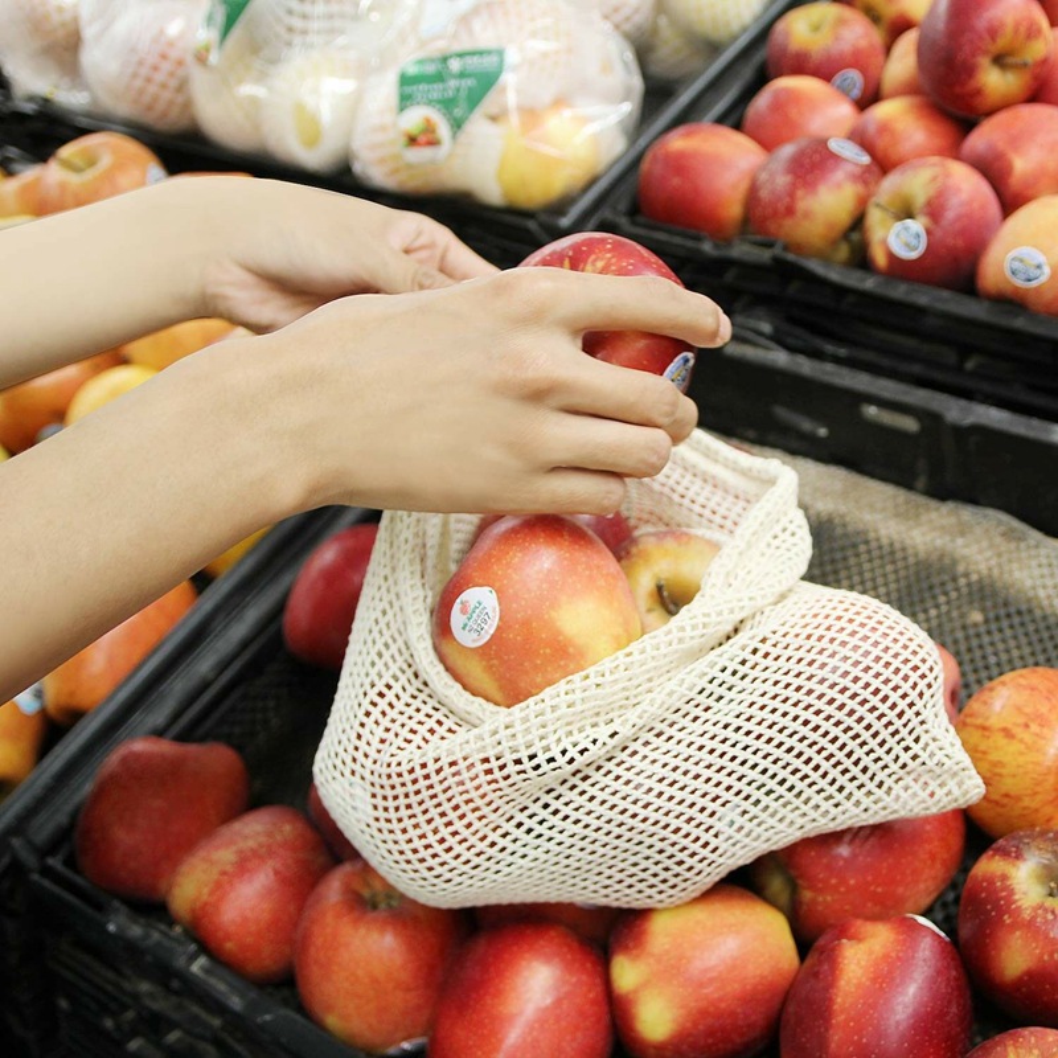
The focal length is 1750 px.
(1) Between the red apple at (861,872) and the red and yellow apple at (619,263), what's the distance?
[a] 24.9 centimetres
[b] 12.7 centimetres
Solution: a
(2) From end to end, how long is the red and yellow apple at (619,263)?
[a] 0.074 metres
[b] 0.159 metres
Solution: a
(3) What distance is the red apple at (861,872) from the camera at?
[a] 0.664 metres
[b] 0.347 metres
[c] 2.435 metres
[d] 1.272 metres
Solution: a
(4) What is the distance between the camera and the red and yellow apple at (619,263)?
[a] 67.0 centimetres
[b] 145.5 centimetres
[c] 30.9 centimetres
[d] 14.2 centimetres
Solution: a
